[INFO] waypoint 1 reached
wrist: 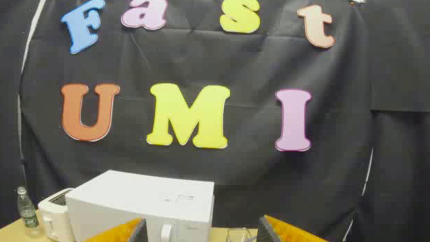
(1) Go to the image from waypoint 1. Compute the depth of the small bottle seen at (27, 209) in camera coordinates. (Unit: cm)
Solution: 46.4
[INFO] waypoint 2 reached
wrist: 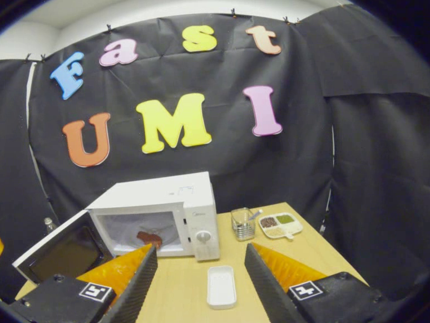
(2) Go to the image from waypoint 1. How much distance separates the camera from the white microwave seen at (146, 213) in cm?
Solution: 48.1
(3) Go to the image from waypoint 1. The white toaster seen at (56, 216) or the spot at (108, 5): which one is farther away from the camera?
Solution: spot at (108, 5)
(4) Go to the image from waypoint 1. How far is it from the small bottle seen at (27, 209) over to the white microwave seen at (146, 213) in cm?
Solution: 43.9
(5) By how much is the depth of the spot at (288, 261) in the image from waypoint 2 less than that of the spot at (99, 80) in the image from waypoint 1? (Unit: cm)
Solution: 84.4
